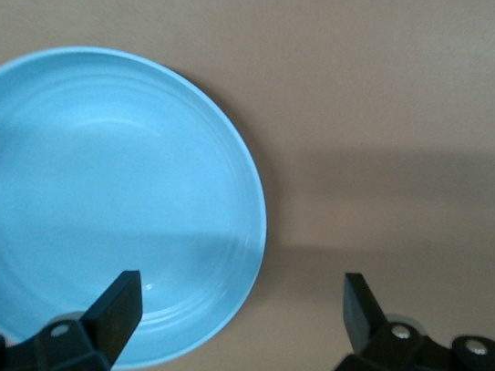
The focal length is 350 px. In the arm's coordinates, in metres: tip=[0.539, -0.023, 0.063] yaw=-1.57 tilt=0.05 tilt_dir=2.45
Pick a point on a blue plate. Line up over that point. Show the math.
Blue plate: pixel (112, 170)
Where the gripper would land: (253, 239)
Error right in the image: about -0.089 m
Error up in the image: about 0.041 m
Image right, in the arm's axes = (cos(yaw), sin(yaw)) = (cos(-1.57), sin(-1.57)) = (0.001, -1.000)
Image up, in the arm's axes = (-sin(yaw), cos(yaw)) = (1.000, 0.001)
Move = error right * image right + error up * image up = -0.089 * (0.001, -1.000) + 0.041 * (1.000, 0.001) = (0.041, 0.089) m
New position = tip + move = (0.539, -0.023) + (0.041, 0.089) = (0.580, 0.066) m
Distance to move = sqrt(0.041^2 + 0.089^2) = 0.098 m
Already lined up (within 0.02 m)? 0.098 >= 0.02, so no
